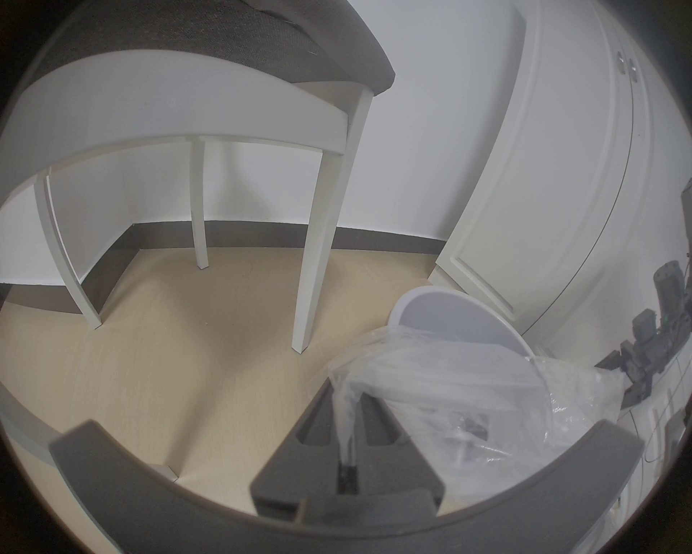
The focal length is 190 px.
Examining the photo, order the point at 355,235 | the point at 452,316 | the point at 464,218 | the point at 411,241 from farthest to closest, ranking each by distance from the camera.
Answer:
the point at 411,241, the point at 355,235, the point at 464,218, the point at 452,316

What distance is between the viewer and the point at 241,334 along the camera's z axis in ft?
1.131

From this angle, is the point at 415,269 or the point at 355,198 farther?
the point at 415,269

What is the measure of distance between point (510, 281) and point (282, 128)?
621mm

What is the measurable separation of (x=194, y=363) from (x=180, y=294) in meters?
0.194

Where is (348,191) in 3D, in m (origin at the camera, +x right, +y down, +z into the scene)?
(0.009, -0.294, 0.606)

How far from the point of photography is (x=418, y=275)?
0.748 m

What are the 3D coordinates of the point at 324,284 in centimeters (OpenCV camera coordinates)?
(-6.2, 2.0, 55.0)

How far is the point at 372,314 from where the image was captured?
501mm

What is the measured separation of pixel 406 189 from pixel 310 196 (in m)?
0.375

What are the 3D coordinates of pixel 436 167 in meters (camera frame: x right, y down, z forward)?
(0.367, -0.445, 0.641)

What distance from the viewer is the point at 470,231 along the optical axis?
539 millimetres

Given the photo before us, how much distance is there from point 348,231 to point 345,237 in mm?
30

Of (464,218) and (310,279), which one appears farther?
(464,218)

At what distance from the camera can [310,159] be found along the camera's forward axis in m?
0.492

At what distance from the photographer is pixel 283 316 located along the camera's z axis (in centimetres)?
41.5

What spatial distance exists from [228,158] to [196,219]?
0.635 ft

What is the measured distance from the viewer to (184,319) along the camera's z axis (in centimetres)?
31.9

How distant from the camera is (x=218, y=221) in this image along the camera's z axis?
0.492 m

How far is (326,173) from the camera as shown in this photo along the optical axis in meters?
0.169

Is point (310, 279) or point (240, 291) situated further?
point (240, 291)

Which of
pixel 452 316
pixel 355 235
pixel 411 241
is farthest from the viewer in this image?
pixel 411 241

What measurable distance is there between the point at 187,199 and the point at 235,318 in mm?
386
